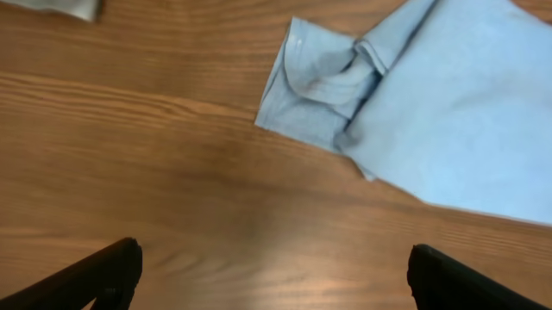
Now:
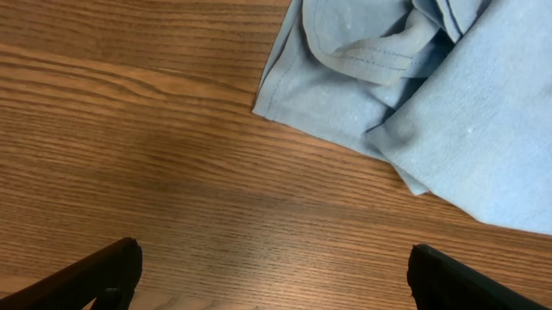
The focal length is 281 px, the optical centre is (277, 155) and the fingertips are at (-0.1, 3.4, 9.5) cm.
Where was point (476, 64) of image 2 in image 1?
[399, 88]
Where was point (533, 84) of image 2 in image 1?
[443, 100]
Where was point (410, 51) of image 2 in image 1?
[351, 82]
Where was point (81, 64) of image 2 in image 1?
[145, 95]
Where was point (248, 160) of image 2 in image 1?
[253, 158]
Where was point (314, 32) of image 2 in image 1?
[292, 72]
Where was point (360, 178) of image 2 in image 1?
[332, 170]
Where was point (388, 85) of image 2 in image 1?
[342, 104]
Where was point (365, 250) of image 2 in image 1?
[339, 224]
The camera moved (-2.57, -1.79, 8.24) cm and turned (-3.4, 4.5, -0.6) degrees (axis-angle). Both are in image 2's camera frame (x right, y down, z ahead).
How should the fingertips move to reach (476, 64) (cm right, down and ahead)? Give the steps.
In image 1: (399, 88)
Lens distortion: small
Without the rotation = (399, 88) rotated by (3.4, -4.5, 0.6) degrees = (376, 74)
Shift in x = 376 - 476 = -100 px
Pixels from centre = 376 - 277 = 99 px
Depth = (focal length × move right - pixels from centre × move ahead) / shift = (281 × (-2.57) - 99 × 8.24) / (-100) = (-722.17 - 815.76) / (-100) = -1537.93 / (-100) = 15.4 cm
Right of the camera ≈ 11.1 cm
Down from the camera ≈ -5.1 cm
Offset = (right, down, depth) - fingertips = (11.1, -5.1, 15.4) - (-0.1, 3.4, 9.5) = (11.2, -8.5, 5.9) cm
Between the fingers? no
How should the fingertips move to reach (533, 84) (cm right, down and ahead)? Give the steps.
In image 1: (443, 100)
Lens distortion: small
Without the rotation = (443, 100) rotated by (3.4, -4.5, 0.6) degrees = (417, 87)
Shift in x = 417 - 533 = -116 px
Pixels from centre = 417 - 277 = 140 px
Depth = (focal length × move right - pixels from centre × move ahead) / shift = (281 × (-2.57) - 140 × 8.24) / (-116) = (-722.17 - 1153.6) / (-116) = -1875.77 / (-116) = 16.2 cm
Right of the camera ≈ 15.0 cm
Down from the camera ≈ -4.1 cm
Offset = (right, down, depth) - fingertips = (15.0, -4.1, 16.2) - (-0.1, 3.4, 9.5) = (15.1, -7.5, 6.7) cm
Between the fingers? no
